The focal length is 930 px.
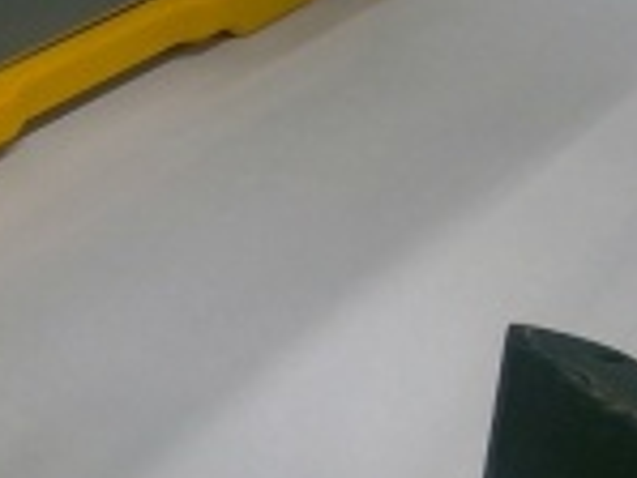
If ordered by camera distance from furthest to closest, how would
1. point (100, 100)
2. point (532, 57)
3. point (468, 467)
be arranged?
point (532, 57) > point (100, 100) > point (468, 467)

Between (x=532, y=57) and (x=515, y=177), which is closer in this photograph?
(x=515, y=177)

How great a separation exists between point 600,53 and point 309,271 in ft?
0.606

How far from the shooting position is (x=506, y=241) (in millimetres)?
302

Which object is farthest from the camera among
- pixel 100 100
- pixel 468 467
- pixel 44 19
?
pixel 100 100

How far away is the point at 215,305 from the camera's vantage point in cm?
26.0

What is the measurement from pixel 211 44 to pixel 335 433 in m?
0.189

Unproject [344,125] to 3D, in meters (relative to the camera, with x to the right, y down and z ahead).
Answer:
(0.007, -0.039, 0.338)

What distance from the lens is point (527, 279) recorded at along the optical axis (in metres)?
0.289

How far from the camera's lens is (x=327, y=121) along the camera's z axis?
339 mm

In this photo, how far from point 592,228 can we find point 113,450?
0.564 ft

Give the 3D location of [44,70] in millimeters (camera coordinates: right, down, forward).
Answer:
(-88, -55, 295)

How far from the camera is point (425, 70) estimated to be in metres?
0.376

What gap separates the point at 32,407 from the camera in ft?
0.728

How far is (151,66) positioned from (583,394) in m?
0.286

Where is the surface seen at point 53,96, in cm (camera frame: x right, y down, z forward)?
(-8.8, -4.8, 30.3)

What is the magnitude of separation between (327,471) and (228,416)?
28 millimetres

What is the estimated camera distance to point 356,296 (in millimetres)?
272

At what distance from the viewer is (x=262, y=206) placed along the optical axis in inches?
11.68

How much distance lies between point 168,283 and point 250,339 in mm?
30

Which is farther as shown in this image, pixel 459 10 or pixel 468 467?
pixel 459 10

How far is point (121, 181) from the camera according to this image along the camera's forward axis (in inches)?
11.65

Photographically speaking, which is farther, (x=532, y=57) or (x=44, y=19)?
(x=532, y=57)
